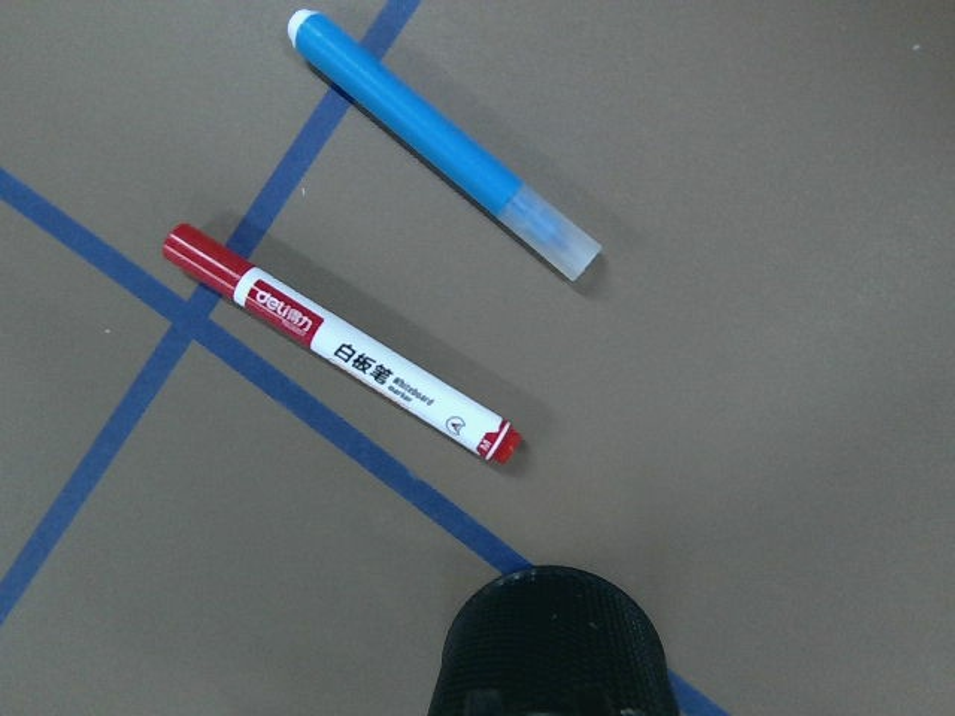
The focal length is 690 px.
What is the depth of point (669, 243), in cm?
24.2
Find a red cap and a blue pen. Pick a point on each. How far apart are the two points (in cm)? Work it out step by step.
Red cap: pixel (217, 267), depth ~ 24.4 cm
Blue pen: pixel (336, 55), depth ~ 23.6 cm
Difference across the image ~ 8.4 cm
Depth difference = 24.4 - 23.6 = 0.8 cm
Distance = sqrt(difference across the image**2 + depth difference**2) = sqrt(8.4**2 + 0.8**2) = 8.4 cm
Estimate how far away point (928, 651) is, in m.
0.242
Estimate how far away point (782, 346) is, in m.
0.240
